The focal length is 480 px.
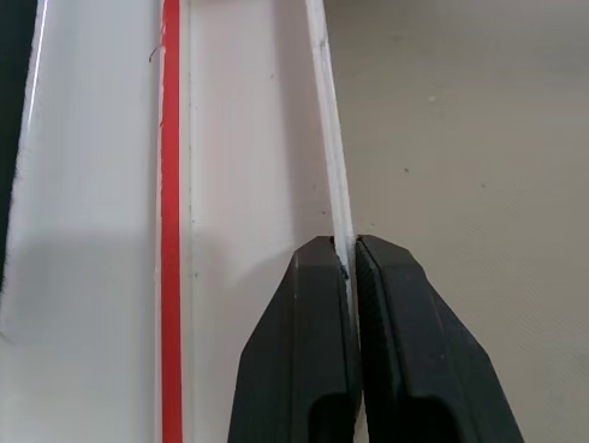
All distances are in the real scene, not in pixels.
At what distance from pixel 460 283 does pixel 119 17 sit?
12.0 centimetres

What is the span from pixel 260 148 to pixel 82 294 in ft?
0.183

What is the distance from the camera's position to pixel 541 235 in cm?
11.1

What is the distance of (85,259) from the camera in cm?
11.4

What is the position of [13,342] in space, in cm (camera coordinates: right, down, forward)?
(-6.3, 2.7, 10.7)

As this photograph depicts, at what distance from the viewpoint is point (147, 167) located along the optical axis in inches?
4.87

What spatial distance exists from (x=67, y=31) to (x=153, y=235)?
0.067 meters

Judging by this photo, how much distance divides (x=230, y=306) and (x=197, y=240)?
0.019 m

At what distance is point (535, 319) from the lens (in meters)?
0.103

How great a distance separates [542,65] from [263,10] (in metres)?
0.083

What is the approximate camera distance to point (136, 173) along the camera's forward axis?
12.3cm

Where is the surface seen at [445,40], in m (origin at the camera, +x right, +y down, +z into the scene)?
(0.044, -0.054, 0.138)

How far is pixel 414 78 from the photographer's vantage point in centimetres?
13.0

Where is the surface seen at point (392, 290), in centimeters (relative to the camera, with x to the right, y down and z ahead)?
(1.6, 1.1, 7.5)

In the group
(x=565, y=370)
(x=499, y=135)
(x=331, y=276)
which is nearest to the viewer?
(x=331, y=276)

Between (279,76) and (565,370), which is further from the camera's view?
(279,76)

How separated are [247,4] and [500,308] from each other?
11.1 centimetres

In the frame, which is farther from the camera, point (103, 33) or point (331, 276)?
point (103, 33)

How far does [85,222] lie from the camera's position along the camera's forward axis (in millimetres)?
118

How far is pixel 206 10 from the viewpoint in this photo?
0.141 metres

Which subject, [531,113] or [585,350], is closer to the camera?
[585,350]

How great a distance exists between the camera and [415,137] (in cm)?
12.2

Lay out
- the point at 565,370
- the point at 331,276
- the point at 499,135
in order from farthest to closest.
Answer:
the point at 499,135 > the point at 565,370 > the point at 331,276
